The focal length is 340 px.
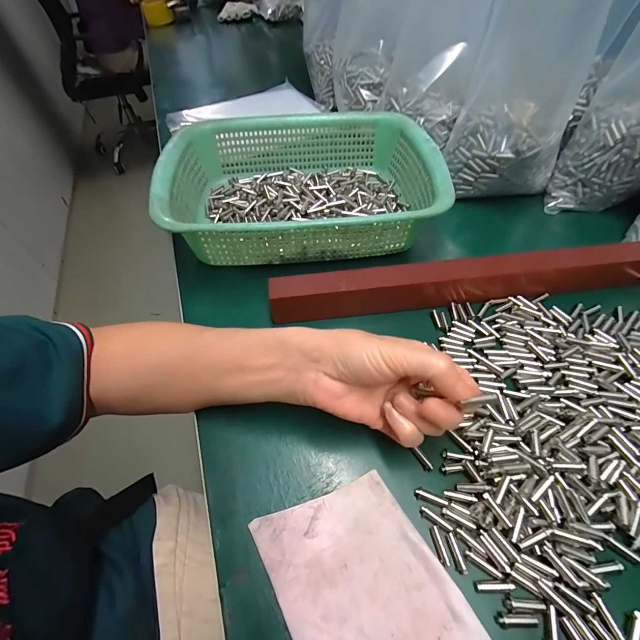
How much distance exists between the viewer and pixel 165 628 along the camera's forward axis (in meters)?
0.304

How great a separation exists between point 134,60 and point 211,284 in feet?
6.375

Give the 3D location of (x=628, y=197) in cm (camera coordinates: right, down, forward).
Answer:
(36.8, -14.5, 40.4)

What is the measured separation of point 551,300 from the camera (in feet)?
1.088

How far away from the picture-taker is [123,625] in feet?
0.887

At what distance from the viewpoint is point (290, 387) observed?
0.227 meters

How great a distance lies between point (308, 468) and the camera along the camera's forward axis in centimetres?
24.2

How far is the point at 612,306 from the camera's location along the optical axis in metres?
0.322

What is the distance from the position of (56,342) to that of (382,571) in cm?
25.9

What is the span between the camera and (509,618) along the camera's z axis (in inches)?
7.30

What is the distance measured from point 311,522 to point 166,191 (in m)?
0.317

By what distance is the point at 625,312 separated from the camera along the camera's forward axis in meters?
0.316

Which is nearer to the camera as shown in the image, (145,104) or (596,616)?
(596,616)

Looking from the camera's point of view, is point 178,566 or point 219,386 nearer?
point 219,386

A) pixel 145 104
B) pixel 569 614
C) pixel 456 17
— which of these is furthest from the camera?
pixel 145 104

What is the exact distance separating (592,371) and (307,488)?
0.247 m

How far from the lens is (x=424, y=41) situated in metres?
0.406

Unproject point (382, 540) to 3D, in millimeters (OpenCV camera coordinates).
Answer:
(39, 138, 212)

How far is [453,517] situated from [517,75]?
0.463 m

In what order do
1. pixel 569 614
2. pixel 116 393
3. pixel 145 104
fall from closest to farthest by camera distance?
pixel 569 614 → pixel 116 393 → pixel 145 104

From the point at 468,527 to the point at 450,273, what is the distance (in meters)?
0.201

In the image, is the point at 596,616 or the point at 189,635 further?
the point at 189,635

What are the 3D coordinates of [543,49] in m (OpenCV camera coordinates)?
(0.243, -0.295, 0.370)
